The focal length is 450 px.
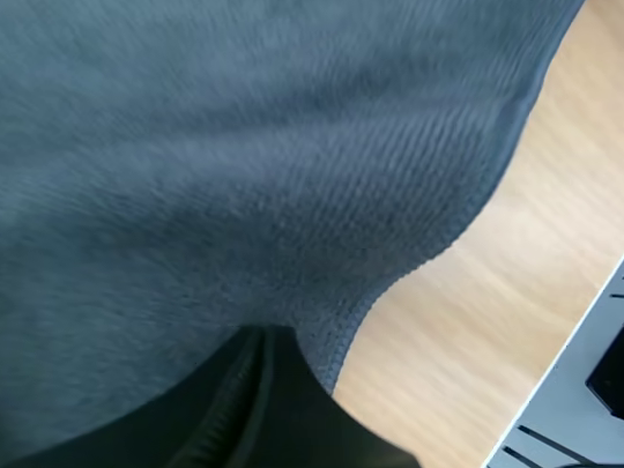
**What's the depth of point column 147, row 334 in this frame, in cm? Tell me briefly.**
I'd say 12 cm.

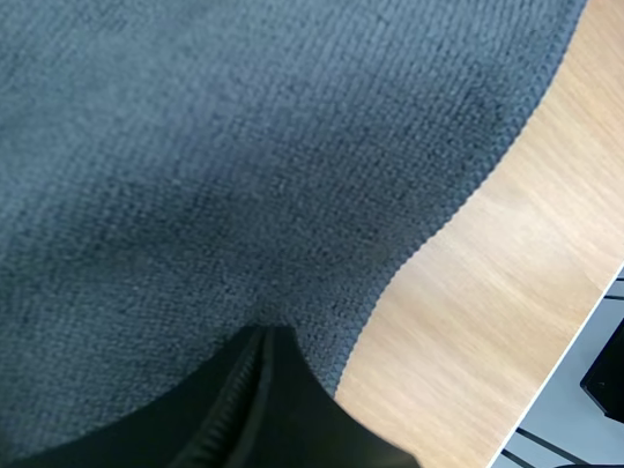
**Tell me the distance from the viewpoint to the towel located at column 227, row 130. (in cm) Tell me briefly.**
Estimated at 11 cm.

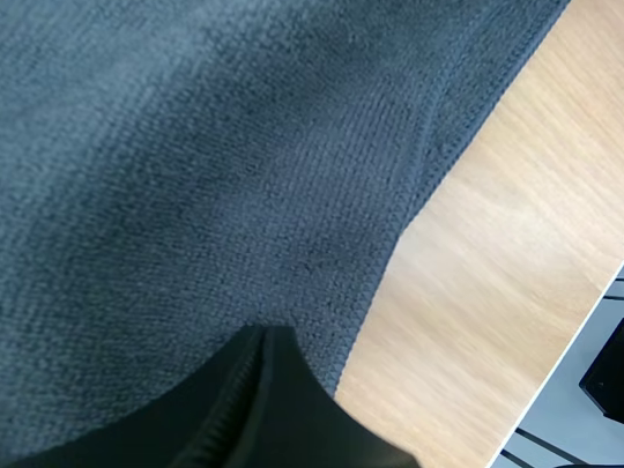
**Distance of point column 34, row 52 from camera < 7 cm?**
No.

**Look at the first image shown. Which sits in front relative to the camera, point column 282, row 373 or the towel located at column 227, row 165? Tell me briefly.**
That's point column 282, row 373.

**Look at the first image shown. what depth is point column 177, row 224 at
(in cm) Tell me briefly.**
It's 11 cm away.

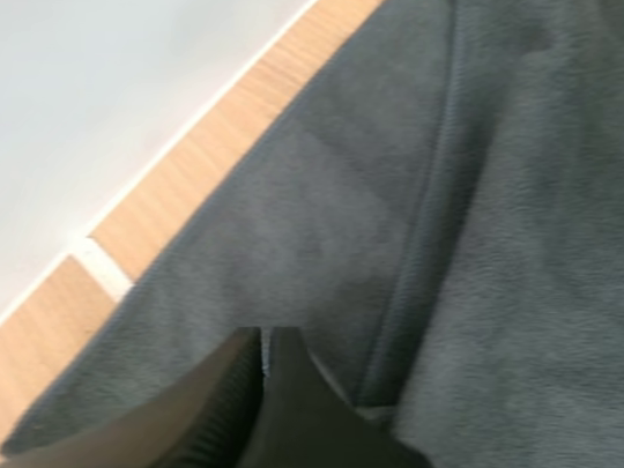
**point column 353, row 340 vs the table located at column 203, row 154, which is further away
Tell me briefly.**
Looks like the table located at column 203, row 154.

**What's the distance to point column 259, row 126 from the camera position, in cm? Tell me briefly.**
Point column 259, row 126 sits about 22 cm away.

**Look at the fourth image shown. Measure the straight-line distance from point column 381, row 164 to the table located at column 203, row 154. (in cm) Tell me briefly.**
roughly 9 cm

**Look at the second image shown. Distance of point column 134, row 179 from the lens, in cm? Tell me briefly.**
I'd estimate 11 cm.

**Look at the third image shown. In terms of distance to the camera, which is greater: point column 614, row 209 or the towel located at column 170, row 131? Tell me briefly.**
Point column 614, row 209 is further.

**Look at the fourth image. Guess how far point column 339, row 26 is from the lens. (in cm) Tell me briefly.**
About 22 cm.

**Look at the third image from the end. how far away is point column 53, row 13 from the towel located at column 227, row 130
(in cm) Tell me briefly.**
I get 5 cm.

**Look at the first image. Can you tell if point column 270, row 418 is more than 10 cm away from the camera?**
No.

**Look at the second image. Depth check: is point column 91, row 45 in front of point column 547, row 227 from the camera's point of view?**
Yes.

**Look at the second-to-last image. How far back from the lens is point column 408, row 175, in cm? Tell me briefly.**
Estimated at 13 cm.

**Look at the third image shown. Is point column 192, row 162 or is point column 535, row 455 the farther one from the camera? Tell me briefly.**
Point column 535, row 455 is the more distant one.

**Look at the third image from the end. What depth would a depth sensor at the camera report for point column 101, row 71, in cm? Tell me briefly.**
It's roughly 11 cm from the lens.

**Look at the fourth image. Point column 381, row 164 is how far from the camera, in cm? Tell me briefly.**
20 cm, roughly.

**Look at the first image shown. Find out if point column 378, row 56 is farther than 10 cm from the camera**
Yes.

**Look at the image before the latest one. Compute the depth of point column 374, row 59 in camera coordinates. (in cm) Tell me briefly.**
It's about 13 cm away.

